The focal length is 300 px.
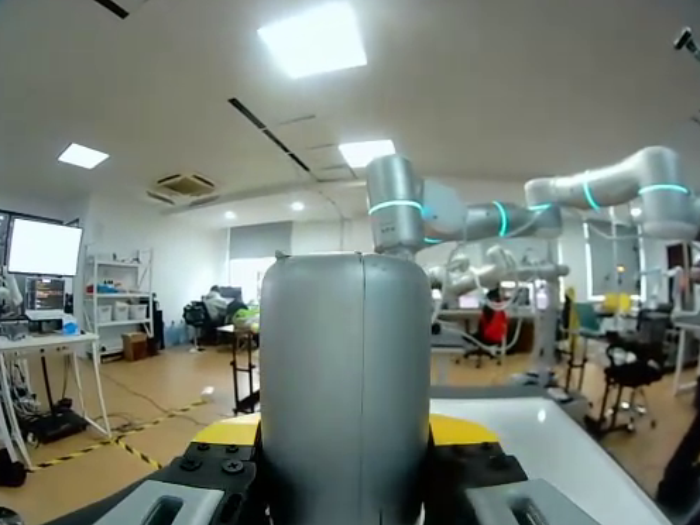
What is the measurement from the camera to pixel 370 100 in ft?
7.54

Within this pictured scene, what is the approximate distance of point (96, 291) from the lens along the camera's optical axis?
120.36 inches

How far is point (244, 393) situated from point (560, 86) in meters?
3.92

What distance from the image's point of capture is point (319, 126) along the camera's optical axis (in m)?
2.71

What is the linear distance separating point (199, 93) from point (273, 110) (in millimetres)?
685

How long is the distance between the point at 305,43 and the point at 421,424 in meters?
2.04

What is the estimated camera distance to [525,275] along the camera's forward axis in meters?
1.77

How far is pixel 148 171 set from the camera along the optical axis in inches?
120.89

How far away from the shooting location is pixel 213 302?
15.615ft

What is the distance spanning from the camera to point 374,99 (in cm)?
227.4

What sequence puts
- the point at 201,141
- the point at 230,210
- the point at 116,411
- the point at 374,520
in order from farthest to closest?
the point at 230,210, the point at 201,141, the point at 116,411, the point at 374,520

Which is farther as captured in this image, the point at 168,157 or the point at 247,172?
the point at 247,172

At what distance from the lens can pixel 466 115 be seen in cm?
238.4

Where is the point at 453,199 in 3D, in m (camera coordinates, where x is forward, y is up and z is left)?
(0.561, 0.127, -0.205)

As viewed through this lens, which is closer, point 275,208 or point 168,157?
point 168,157

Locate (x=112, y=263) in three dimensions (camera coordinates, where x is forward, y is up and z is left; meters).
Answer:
(3.384, 0.079, 3.492)

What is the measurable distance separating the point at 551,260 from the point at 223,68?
2703 millimetres

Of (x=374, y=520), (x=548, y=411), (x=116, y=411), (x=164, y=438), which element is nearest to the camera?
(x=374, y=520)

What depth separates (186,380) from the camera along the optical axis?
286.5 cm

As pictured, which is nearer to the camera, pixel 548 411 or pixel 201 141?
pixel 548 411

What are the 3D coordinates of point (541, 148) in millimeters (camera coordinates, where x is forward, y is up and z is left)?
(2722, 1343, -2152)

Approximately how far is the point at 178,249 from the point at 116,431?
4027 mm

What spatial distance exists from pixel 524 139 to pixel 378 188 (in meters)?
3.00
